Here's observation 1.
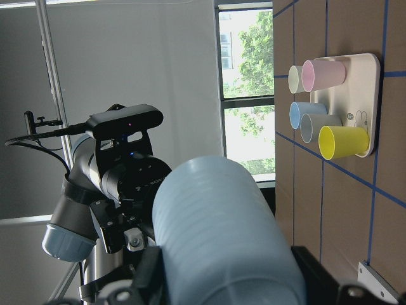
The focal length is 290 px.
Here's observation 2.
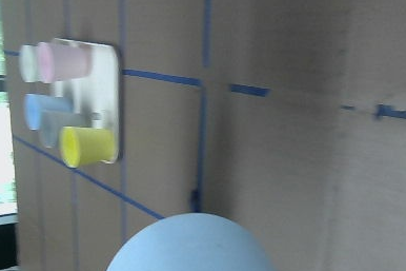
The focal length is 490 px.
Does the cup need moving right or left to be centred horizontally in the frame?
right
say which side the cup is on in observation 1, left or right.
right
